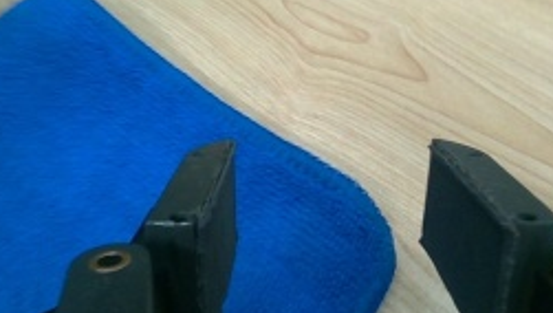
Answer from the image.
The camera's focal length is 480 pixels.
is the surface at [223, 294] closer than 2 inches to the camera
no
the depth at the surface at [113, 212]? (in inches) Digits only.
5.5
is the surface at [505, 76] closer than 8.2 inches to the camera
yes
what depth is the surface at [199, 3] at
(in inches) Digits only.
7.1
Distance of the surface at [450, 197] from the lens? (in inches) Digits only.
3.4
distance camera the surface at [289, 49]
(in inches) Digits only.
6.6
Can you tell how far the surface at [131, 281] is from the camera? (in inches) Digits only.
2.5
